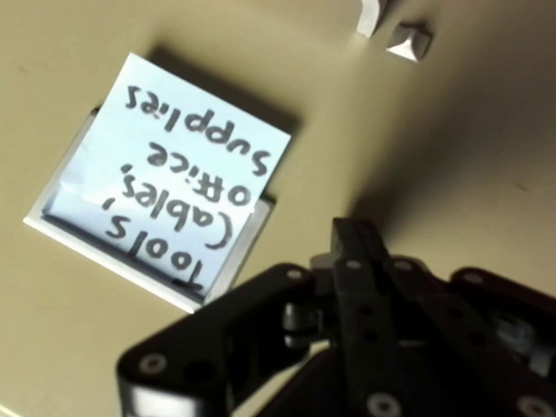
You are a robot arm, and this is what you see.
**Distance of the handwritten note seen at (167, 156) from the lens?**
202mm

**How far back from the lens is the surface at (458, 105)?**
207mm

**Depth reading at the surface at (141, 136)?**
203mm

